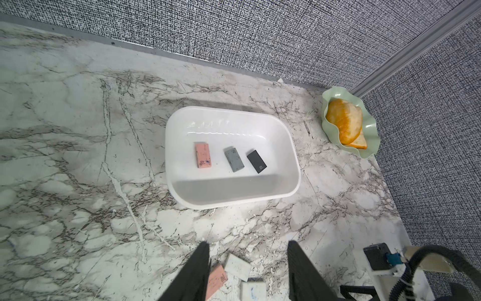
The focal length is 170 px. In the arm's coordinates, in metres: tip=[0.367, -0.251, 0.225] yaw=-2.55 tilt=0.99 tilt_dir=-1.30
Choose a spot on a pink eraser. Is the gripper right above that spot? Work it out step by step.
Pink eraser: at (201, 146)
Where the gripper would land: (189, 243)
Error right in the picture ≈ -0.001 m
Error up in the picture ≈ 0.153 m
Picture right, in the arm's axes = (cos(yaw), sin(yaw)) = (cos(-2.55), sin(-2.55)) = (-0.830, -0.558)
Picture up, in the arm's axes = (-sin(yaw), cos(yaw)) = (0.558, -0.830)
Move = error right × picture right + error up × picture up = -0.001 × (-0.830, -0.558) + 0.153 × (0.558, -0.830) = (0.086, -0.126) m
Target = tip + move = (0.367, -0.251) + (0.086, -0.126) = (0.453, -0.377) m
Length of the move = √(0.086² + (-0.126)²) = 0.153 m
Lined up (within 0.02 m)? 0.153 ≥ 0.02, so no
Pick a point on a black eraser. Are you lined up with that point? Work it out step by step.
Black eraser: at (254, 158)
Where the gripper would land: (189, 243)
Error right in the picture ≈ 0.112 m
Error up in the picture ≈ 0.151 m
Picture right, in the arm's axes = (cos(yaw), sin(yaw)) = (cos(-2.55), sin(-2.55)) = (-0.830, -0.558)
Picture up, in the arm's axes = (-sin(yaw), cos(yaw)) = (0.558, -0.830)
Move = error right × picture right + error up × picture up = 0.112 × (-0.830, -0.558) + 0.151 × (0.558, -0.830) = (-0.009, -0.188) m
Target = tip + move = (0.367, -0.251) + (-0.009, -0.188) = (0.358, -0.439) m
Length of the move = √((-0.009)² + (-0.188)²) = 0.188 m
Lined up (within 0.02 m)? 0.188 ≥ 0.02, so no
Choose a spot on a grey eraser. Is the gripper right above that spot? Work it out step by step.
Grey eraser: at (234, 160)
Where the gripper would land: (189, 243)
Error right in the picture ≈ 0.067 m
Error up in the picture ≈ 0.138 m
Picture right, in the arm's axes = (cos(yaw), sin(yaw)) = (cos(-2.55), sin(-2.55)) = (-0.830, -0.558)
Picture up, in the arm's axes = (-sin(yaw), cos(yaw)) = (0.558, -0.830)
Move = error right × picture right + error up × picture up = 0.067 × (-0.830, -0.558) + 0.138 × (0.558, -0.830) = (0.021, -0.152) m
Target = tip + move = (0.367, -0.251) + (0.021, -0.152) = (0.388, -0.403) m
Length of the move = √(0.021² + (-0.152)²) = 0.153 m
Lined up (within 0.02 m)? 0.153 ≥ 0.02, so no
